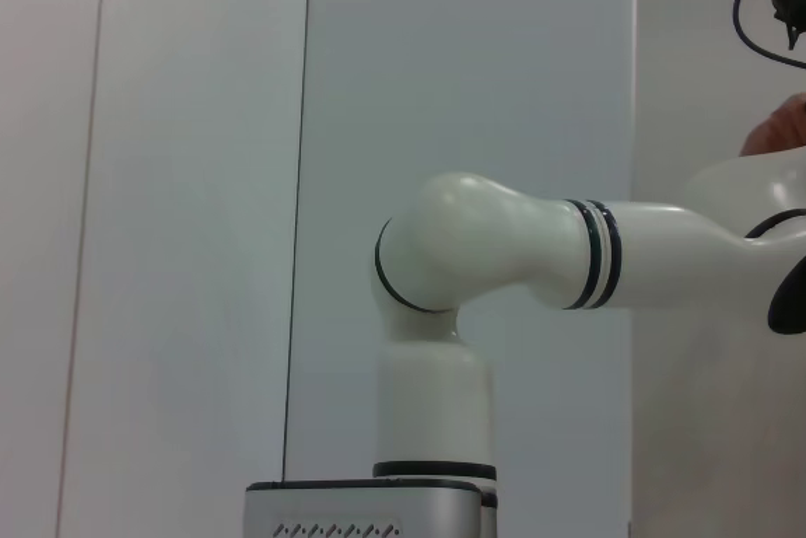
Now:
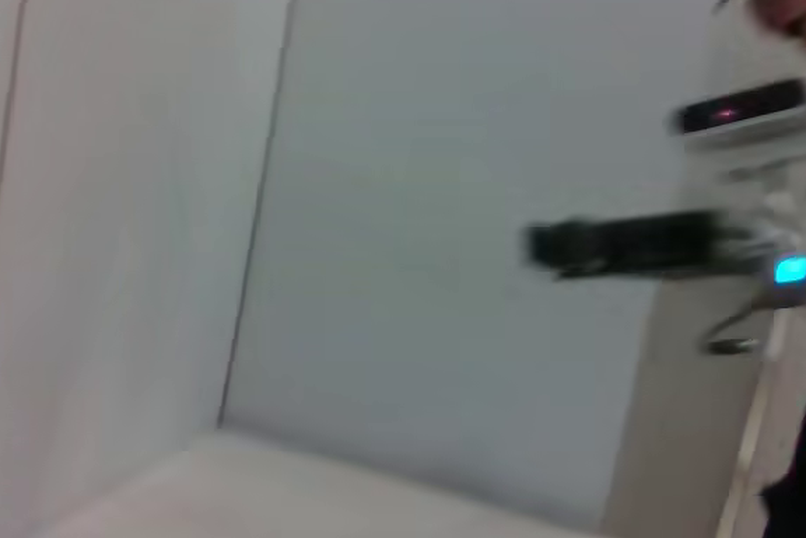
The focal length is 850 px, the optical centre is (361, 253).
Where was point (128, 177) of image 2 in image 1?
[177, 400]
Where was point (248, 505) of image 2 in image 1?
out of view
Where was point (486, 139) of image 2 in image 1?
[472, 324]
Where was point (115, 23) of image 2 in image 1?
[156, 288]
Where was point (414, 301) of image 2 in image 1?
hidden
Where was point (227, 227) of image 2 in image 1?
[270, 430]
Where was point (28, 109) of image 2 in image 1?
[96, 363]
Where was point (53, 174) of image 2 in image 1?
[118, 407]
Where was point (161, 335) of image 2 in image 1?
[221, 529]
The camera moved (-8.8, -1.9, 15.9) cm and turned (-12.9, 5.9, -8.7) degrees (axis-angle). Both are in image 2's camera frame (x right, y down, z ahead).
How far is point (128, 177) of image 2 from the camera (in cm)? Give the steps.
Match in image 1: (177, 400)
Lens distortion: small
Without the rotation = (177, 400) rotated by (12.9, -5.9, 8.7) degrees = (79, 172)
Shift in x = 79 − 128 = -49 px
Pixels from centre = 79 − 361 = -282 px
Depth = (focal length × move right − pixels from centre × move ahead) ÷ shift = (850 × (-8.8) − (-282) × 15.9) ÷ (-49) = (-7480 − (-4483.8)) ÷ (-49) = -2996.2 ÷ (-49) = 61.1 cm
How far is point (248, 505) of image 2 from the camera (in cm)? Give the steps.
Match in image 1: out of view, so can't triangulate
Estimated depth ≈ 72.9 cm
